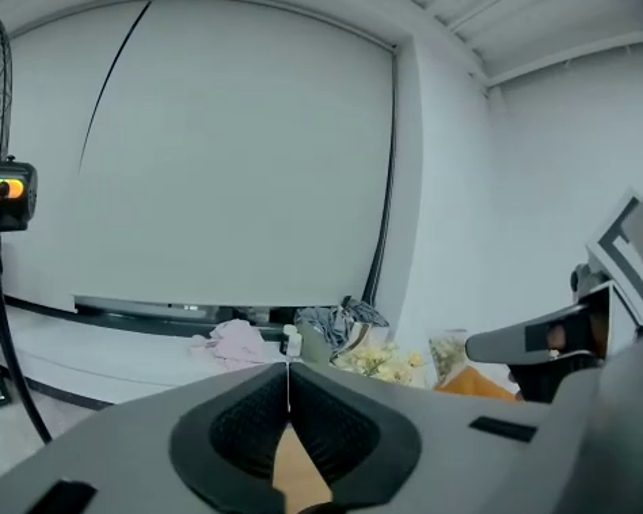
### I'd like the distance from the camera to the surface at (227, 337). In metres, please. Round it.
0.85 m

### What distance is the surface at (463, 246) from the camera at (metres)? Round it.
1.21 m

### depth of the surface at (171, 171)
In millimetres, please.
712 mm

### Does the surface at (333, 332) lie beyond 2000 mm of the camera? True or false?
false

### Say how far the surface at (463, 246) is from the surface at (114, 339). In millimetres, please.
2024 mm

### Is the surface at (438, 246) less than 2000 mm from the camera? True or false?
true

